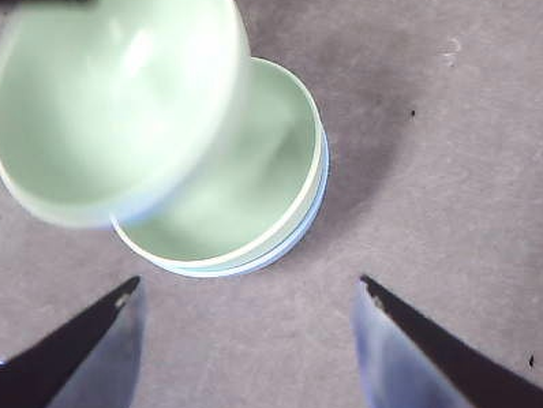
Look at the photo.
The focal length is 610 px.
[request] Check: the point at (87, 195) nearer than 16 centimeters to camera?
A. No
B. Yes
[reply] A.
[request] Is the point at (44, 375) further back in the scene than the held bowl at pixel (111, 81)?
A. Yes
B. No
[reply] B.
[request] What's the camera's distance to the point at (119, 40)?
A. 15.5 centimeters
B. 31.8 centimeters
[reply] B.
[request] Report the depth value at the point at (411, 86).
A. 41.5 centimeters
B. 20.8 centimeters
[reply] A.
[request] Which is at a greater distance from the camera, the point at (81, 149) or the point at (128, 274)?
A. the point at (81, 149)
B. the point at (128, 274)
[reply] B.
